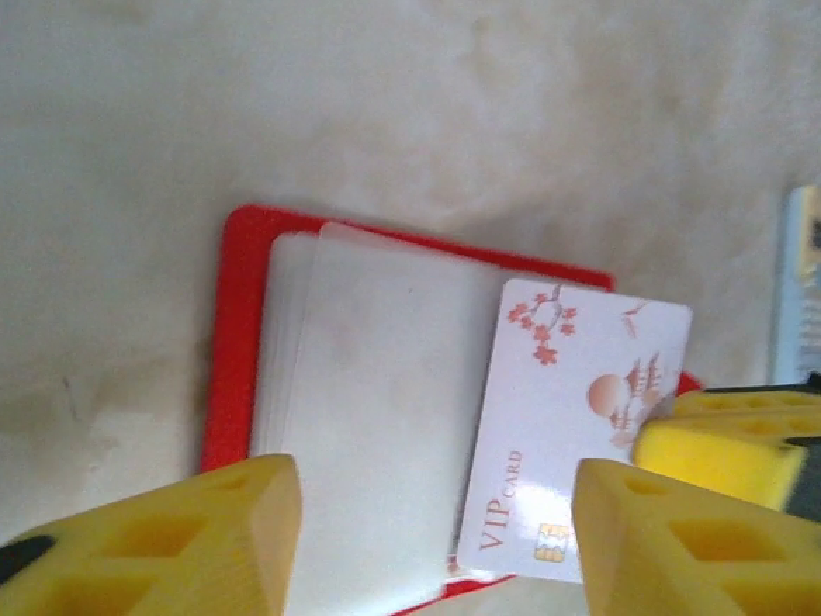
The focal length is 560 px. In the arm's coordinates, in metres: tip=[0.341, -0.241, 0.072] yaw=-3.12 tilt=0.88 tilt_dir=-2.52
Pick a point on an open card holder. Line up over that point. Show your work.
Open card holder: at (242, 349)
Where the gripper would land: (304, 435)
Gap right in the image ~ -0.013 m
Gap up in the image ~ 0.019 m
Image right, in the arm's axes = (cos(yaw), sin(yaw)) = (cos(-3.12), sin(-3.12)) = (-1.000, -0.022)
Image up, in the arm's axes = (-sin(yaw), cos(yaw)) = (0.022, -1.000)
Move = gap right * image right + gap up * image up = -0.013 * (-1.000, -0.022) + 0.019 * (0.022, -1.000) = (0.013, -0.019) m
New position = tip + move = (0.341, -0.241) + (0.013, -0.019) = (0.354, -0.260) m
Distance to move = sqrt(0.013**2 + (-0.019)**2) = 0.023 m
Lined up before the move (within 0.02 m)? 0.023 >= 0.02, so no
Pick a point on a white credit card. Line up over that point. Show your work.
White credit card: at (582, 419)
Where the gripper would land: (304, 435)
Gap right in the image ~ 0.073 m
Gap up in the image ~ -0.005 m (measured parallel to the ground, though from here the point appears above the landing spot)
Image right, in the arm's axes = (cos(yaw), sin(yaw)) = (cos(-3.12), sin(-3.12)) = (-1.000, -0.022)
Image up, in the arm's axes = (-sin(yaw), cos(yaw)) = (0.022, -1.000)
Move = gap right * image right + gap up * image up = 0.073 * (-1.000, -0.022) + (-0.005) * (0.022, -1.000) = (-0.073, 0.003) m
New position = tip + move = (0.341, -0.241) + (-0.073, 0.003) = (0.268, -0.238) m
Distance to move = sqrt((-0.073)**2 + 0.003**2) = 0.073 m
Lined up before the move (within 0.02 m)? 0.073 >= 0.02, so no
